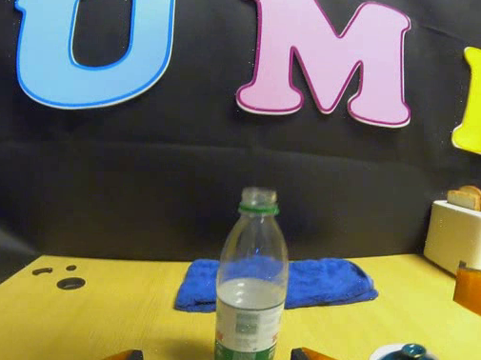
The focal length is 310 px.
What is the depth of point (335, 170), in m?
0.545
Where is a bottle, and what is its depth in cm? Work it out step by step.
Pixel: (250, 282)
Opposite edges: (216, 286), (285, 293)
Apparent span = √((285 − 216)² + (293 − 286)²) = 69 px
Actual span ≈ 5.7 cm
Distance = focal length × actual span ÷ apparent span = 310 × 5.7 ÷ 69 = 25.6 cm
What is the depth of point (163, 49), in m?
0.426
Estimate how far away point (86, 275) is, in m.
0.533
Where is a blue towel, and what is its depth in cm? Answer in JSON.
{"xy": [327, 282], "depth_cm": 50.0}
